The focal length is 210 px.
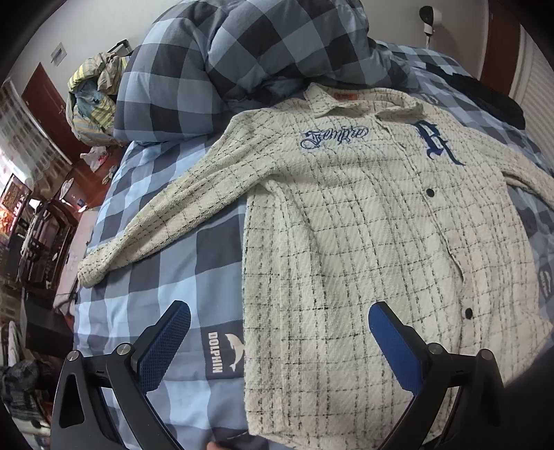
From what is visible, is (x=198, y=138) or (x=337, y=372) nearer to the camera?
(x=337, y=372)

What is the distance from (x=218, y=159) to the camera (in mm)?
343

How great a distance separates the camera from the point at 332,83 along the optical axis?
41.1 cm

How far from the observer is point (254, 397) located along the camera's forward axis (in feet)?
0.606

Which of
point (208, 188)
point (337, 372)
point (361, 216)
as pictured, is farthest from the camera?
point (208, 188)

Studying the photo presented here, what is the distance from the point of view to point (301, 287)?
0.241 metres

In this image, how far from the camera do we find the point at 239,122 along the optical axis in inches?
14.28

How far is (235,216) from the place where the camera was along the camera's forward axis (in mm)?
310

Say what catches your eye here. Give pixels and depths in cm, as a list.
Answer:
- bunched checked duvet (249, 58): 30.7 cm
- cream checked shirt (364, 221): 26.6 cm

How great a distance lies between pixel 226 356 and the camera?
8.95 inches

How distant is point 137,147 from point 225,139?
39.7cm

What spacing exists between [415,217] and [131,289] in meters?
0.463

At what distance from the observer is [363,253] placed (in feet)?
0.818

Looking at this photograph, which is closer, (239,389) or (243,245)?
(239,389)

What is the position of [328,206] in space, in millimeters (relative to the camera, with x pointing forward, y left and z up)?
(286, -65, 46)

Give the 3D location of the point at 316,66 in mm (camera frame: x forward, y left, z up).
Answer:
(346, -77, 377)

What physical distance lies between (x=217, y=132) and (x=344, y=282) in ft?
1.360

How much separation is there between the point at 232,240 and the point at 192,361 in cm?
17.7
